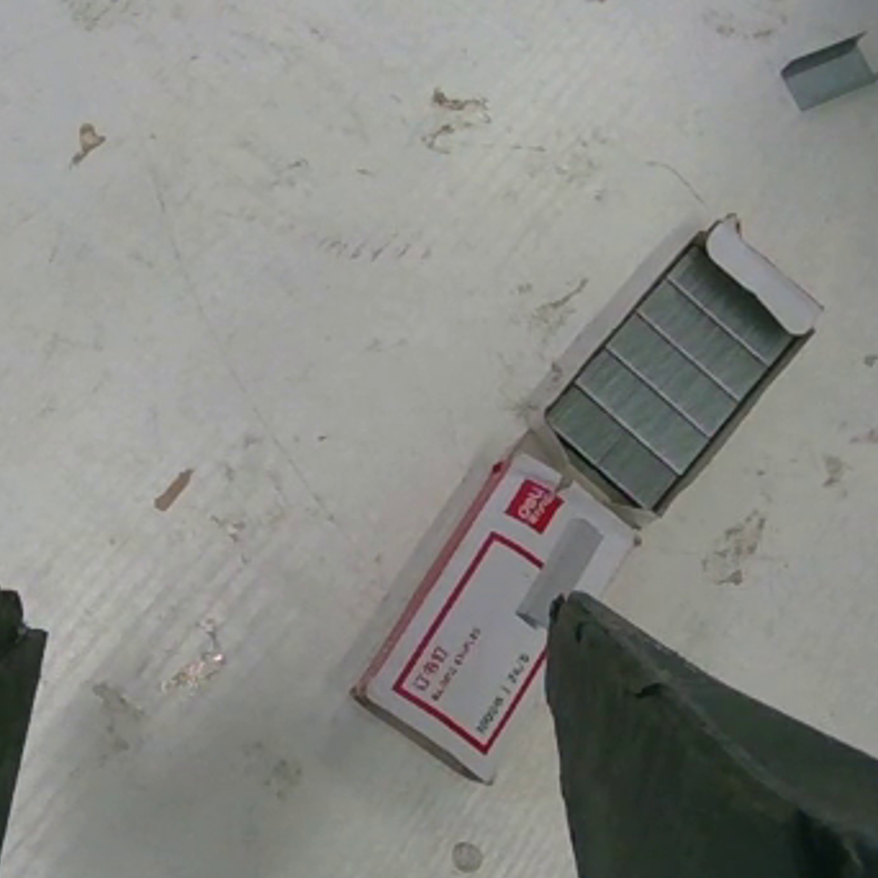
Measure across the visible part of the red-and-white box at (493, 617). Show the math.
Physical size ≈ 6.7 cm
Endpoints: (419, 740), (574, 486)
Size in pixels = √((574 − 419)² + (740 − 486)²) = 298 px
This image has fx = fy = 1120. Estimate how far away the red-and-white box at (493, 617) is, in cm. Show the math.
Distance from the camera = focal length × physical size ÷ size in pixels = 1120 × 6.7 ÷ 298 = 25.2 cm
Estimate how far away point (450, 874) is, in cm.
25.7
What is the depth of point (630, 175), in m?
0.295
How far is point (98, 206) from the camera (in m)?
0.279
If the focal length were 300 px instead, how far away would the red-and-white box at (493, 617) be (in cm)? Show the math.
Distance from the camera = focal length × physical size ÷ size in pixels = 300 × 6.7 ÷ 298 = 6.7 cm
